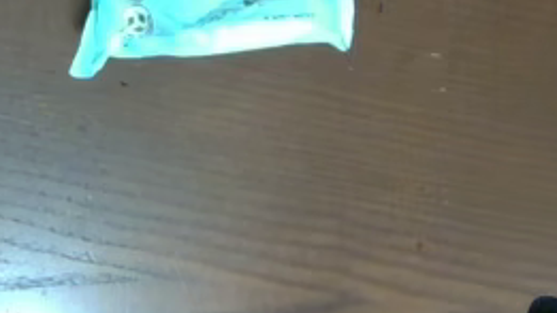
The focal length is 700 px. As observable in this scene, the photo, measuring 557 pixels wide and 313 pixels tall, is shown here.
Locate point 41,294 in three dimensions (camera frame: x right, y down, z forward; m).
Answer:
(-0.108, 0.063, 0.311)

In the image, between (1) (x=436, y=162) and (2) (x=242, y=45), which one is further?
(1) (x=436, y=162)

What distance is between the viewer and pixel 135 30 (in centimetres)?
26.4

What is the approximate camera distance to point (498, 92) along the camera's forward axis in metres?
0.366

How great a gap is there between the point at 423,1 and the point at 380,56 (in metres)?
0.033

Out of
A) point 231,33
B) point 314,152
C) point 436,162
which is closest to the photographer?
point 231,33

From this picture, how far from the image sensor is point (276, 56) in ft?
1.049

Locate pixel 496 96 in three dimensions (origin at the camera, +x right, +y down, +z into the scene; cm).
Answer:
(10.8, -3.1, 36.6)

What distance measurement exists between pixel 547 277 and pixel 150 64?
0.250 metres

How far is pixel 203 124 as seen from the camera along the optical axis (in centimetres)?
31.6

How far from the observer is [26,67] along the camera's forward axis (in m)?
0.282

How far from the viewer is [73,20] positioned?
284mm

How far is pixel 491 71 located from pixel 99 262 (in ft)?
0.702

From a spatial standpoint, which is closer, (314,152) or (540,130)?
(314,152)

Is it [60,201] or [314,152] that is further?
[314,152]

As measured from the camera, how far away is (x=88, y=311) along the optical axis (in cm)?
32.1

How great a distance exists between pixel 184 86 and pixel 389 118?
10.4 cm

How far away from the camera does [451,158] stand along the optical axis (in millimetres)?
366

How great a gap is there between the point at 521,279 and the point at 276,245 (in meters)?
0.144

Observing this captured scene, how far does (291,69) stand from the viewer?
32.4 cm

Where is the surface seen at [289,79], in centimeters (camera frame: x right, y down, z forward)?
(0.4, -3.6, 32.5)

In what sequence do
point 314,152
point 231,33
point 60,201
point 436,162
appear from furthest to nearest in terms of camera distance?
point 436,162 → point 314,152 → point 60,201 → point 231,33

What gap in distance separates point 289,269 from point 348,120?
0.259ft
